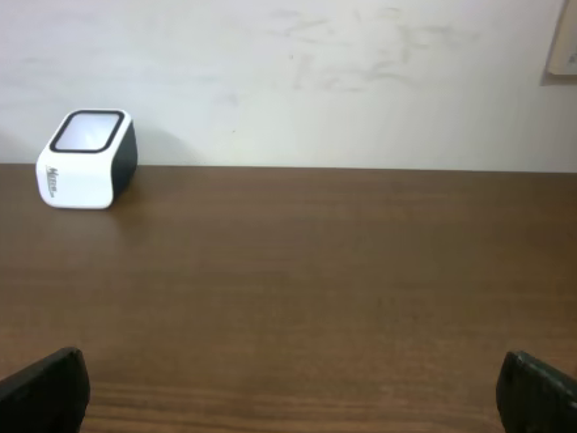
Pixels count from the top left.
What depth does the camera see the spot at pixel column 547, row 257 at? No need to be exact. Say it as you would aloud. Four hundred thirty-three millimetres
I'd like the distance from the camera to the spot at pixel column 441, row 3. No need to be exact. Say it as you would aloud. Five hundred fifteen millimetres
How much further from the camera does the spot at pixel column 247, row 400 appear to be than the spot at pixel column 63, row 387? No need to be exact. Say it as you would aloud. One hundred ninety-eight millimetres
